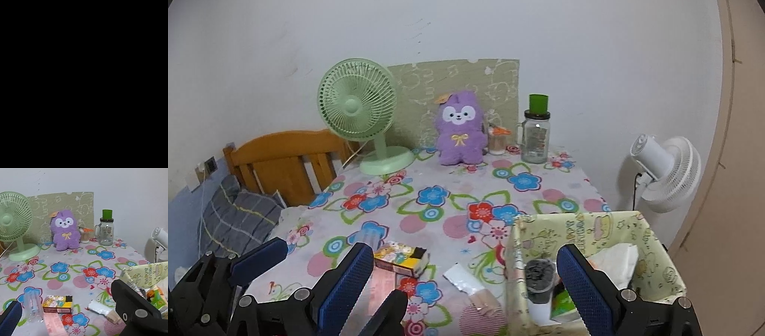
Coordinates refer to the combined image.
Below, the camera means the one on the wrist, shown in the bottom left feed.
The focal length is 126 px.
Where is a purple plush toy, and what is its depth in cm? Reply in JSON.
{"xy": [65, 231], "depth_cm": 59.5}
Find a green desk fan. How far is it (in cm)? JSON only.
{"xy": [11, 225], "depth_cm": 43.3}
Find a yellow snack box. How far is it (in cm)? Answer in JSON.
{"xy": [57, 304], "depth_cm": 29.6}
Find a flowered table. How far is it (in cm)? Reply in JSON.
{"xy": [51, 278], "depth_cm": 43.3}
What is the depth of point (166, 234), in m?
0.643
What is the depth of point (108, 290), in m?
0.369
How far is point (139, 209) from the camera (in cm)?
70.6
